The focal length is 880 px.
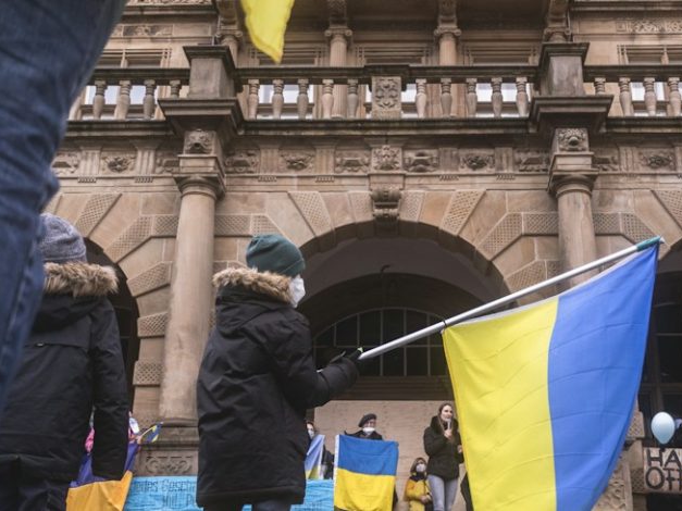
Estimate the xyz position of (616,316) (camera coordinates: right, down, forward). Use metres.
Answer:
(1.90, 0.42, 6.08)

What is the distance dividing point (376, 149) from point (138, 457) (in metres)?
5.31

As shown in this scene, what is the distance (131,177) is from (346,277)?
484cm

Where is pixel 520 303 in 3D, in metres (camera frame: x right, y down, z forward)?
(2.44, 0.66, 11.94)

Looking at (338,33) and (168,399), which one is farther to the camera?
(338,33)

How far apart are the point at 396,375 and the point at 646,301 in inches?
403

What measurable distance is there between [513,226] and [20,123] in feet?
37.5

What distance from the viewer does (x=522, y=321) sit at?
244 inches

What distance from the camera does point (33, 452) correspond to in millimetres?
3511

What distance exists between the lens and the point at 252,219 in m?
12.4

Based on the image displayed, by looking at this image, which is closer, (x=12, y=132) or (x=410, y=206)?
(x=12, y=132)

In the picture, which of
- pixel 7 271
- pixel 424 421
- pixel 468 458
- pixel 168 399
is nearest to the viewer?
pixel 7 271

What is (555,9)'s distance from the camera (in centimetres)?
1676

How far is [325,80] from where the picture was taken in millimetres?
13155

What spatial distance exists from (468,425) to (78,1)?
16.6 ft

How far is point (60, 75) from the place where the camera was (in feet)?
4.00

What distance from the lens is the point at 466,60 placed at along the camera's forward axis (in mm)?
17029

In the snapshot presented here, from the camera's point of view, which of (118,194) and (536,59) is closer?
(118,194)

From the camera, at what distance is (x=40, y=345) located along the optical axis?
3.75 meters

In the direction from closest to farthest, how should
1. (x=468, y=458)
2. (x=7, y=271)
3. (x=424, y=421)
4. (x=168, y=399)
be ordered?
(x=7, y=271), (x=468, y=458), (x=168, y=399), (x=424, y=421)

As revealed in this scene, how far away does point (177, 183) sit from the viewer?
1225 centimetres

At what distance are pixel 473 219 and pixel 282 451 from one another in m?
8.69

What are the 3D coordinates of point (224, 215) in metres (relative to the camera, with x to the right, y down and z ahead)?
(-1.65, -0.56, 12.44)
